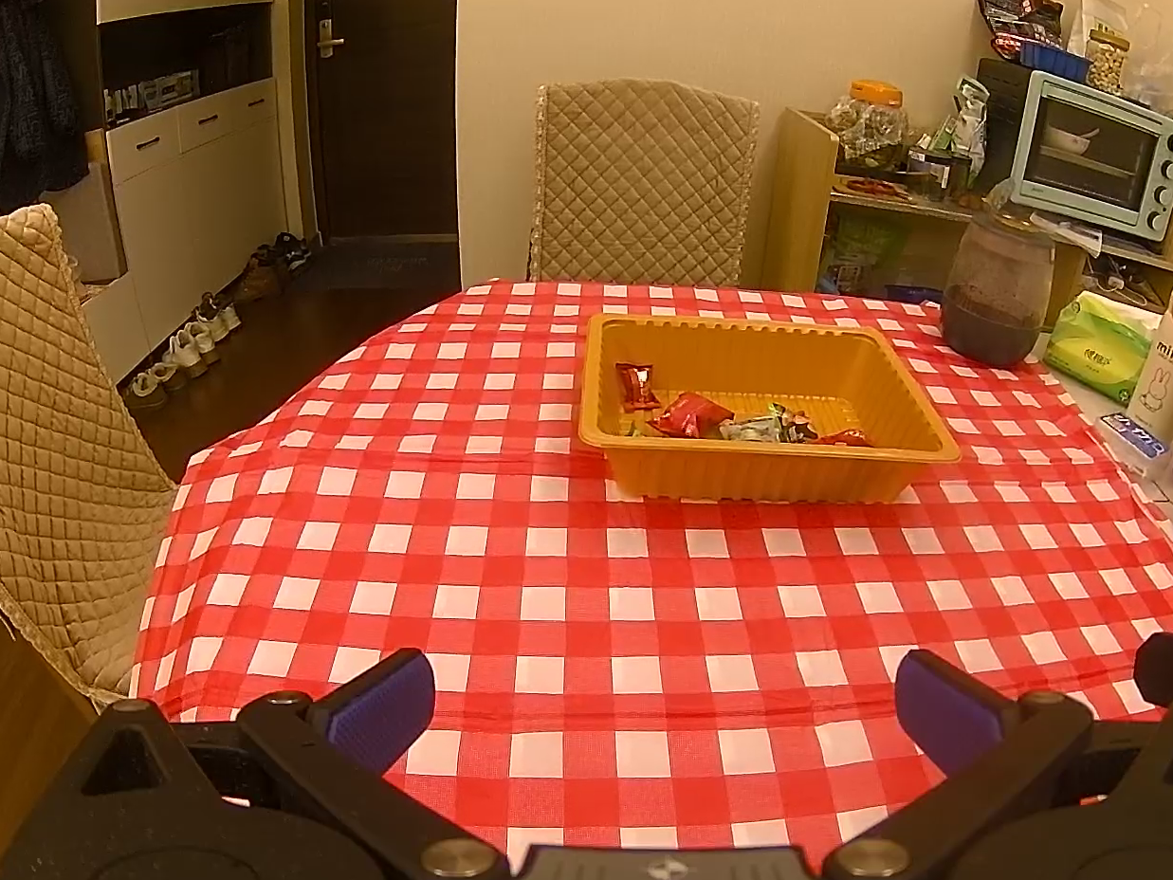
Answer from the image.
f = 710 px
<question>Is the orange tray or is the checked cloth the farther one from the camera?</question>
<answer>the orange tray</answer>
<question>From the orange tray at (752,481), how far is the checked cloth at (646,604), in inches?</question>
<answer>5.0 in</answer>
